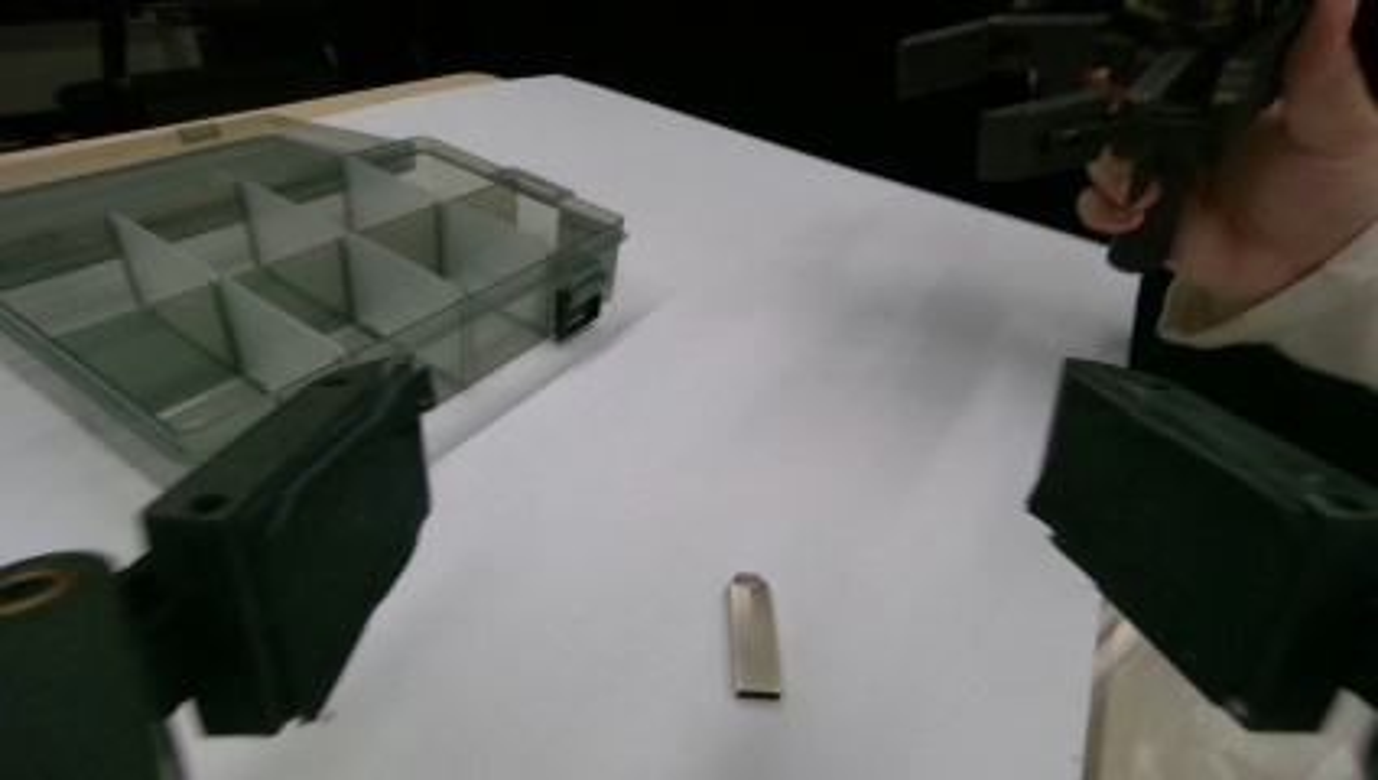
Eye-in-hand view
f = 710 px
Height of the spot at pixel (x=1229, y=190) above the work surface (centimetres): 10.1
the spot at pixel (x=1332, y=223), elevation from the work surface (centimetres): 10.1
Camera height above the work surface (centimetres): 17.5
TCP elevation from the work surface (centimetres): 10.8
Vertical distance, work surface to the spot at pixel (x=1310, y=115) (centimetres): 13.6
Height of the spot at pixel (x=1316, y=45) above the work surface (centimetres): 15.7
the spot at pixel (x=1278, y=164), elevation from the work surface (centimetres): 11.7
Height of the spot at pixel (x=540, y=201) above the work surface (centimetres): 3.4
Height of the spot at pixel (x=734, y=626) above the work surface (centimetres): 0.0
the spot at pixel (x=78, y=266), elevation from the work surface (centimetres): 2.6
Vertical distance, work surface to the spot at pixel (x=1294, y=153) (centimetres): 12.2
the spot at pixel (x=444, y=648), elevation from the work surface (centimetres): 0.0
